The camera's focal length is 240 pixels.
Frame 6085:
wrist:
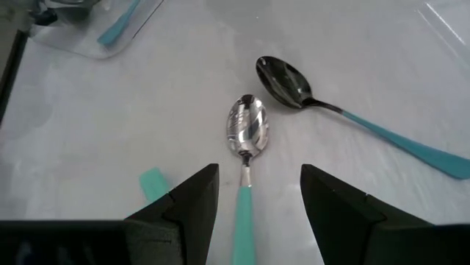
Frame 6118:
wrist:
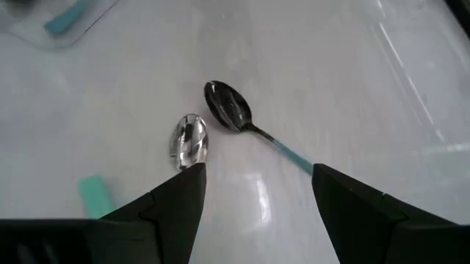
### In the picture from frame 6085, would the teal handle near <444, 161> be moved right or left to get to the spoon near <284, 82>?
Left

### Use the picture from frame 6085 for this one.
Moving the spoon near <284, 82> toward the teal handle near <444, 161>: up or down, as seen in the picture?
Down

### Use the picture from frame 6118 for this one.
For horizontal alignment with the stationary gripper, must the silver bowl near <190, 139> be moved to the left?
No

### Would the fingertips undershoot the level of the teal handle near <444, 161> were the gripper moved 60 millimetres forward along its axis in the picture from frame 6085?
Yes

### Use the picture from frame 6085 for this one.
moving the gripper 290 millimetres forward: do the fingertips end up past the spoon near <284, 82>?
Yes

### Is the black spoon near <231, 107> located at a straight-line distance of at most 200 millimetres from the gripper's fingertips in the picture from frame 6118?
Yes

